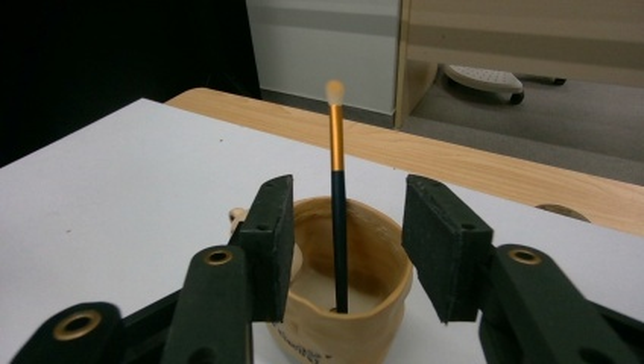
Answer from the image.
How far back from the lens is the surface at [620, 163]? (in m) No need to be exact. It's roughly 1.24 m from the lens.
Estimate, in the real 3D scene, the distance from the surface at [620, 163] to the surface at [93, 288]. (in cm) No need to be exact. Roughly 165 cm in a straight line.
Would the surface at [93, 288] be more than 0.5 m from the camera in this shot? no
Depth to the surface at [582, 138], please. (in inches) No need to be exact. Somewhere near 54 in.
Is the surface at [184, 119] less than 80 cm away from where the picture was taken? yes
